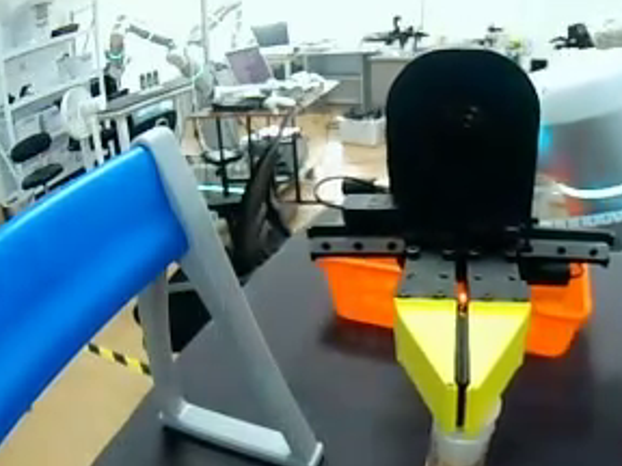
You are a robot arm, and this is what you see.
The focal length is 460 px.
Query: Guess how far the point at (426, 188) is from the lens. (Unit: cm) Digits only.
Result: 20.2
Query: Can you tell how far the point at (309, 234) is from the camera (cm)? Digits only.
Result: 21.3
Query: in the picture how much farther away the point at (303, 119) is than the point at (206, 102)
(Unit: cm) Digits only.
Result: 216.1
